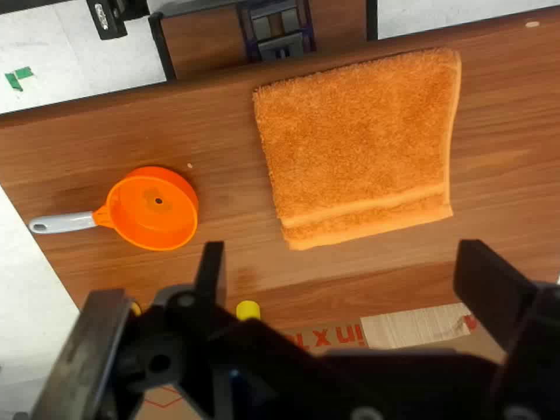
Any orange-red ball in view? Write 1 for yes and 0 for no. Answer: 0
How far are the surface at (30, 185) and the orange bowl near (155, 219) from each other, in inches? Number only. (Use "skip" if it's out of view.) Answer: 5.1
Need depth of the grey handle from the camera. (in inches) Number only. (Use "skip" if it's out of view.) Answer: 17.5
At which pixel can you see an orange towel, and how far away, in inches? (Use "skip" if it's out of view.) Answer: (360, 140), 16.2 inches
